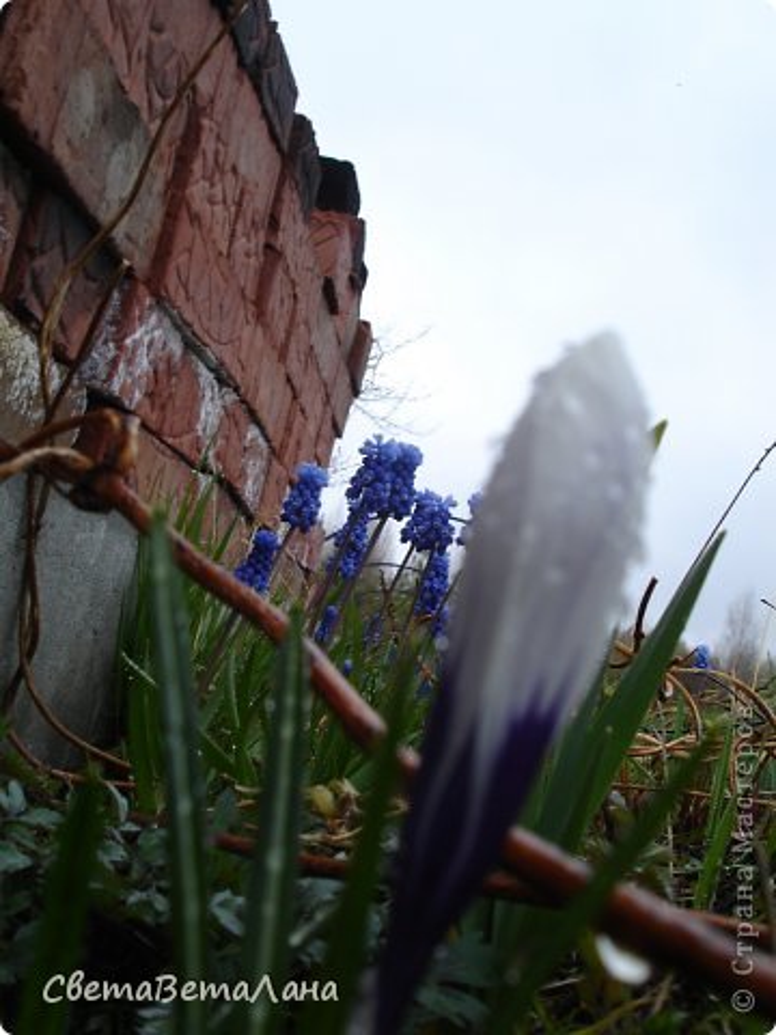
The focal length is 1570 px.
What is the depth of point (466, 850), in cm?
36.9
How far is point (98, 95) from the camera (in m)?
0.667
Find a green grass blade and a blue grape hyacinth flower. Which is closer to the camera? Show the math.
Green grass blade: pixel (619, 719), depth ≈ 52.4 cm
Blue grape hyacinth flower: pixel (384, 479), depth ≈ 78.7 cm
Depths: 52.4 < 78.7
Closer to the camera: green grass blade
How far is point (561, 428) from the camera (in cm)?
36.5
